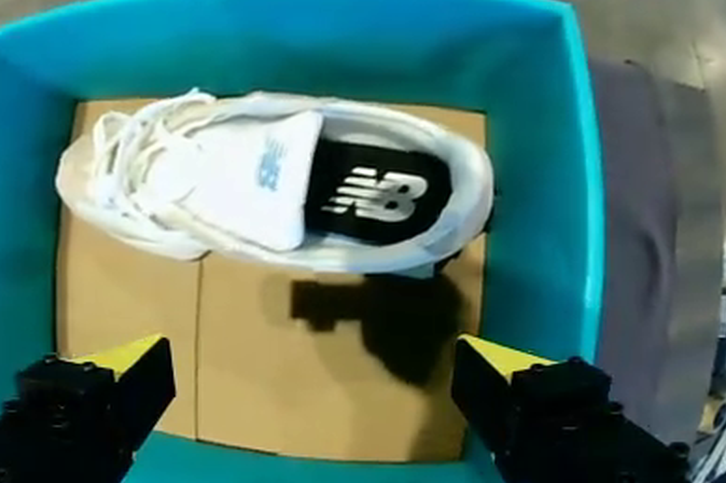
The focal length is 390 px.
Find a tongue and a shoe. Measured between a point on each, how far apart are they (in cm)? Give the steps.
Tongue: at (249, 161), depth ≈ 17.6 cm
Shoe: at (282, 179), depth ≈ 16.8 cm
Offset in the image plane ≈ 1.8 cm
Depth offset = 17.6 − 16.8 = 0.8 cm
Distance = √(offset in the image plane² + depth offset²) = √(1.8² + 0.8²) = 2.0 cm
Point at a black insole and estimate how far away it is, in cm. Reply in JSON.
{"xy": [374, 196], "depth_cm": 23.2}
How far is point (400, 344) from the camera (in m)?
0.265
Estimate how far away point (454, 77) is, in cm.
23.3
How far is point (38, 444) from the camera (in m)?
0.049
